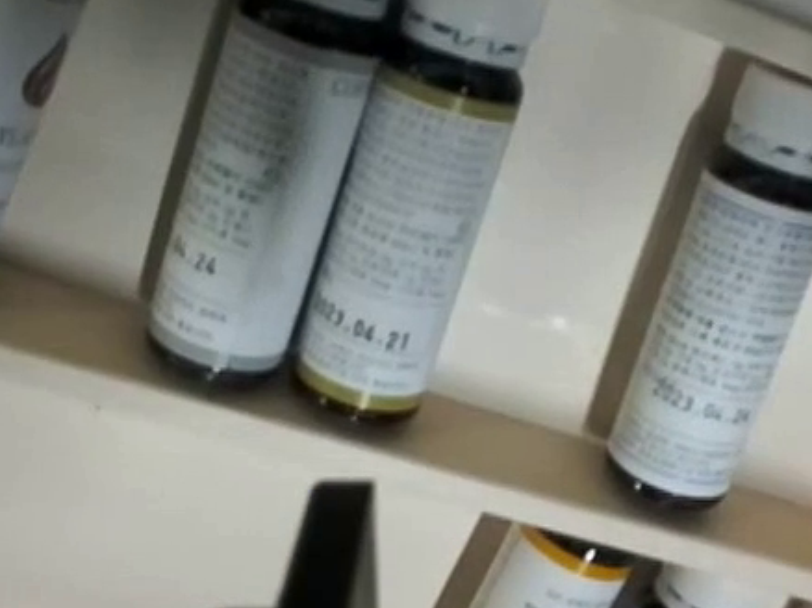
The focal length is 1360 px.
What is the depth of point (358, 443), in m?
0.236
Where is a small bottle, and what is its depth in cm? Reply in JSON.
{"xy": [432, 139], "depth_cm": 21.5}
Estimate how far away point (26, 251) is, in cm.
23.8
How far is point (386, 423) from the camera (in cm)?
24.0
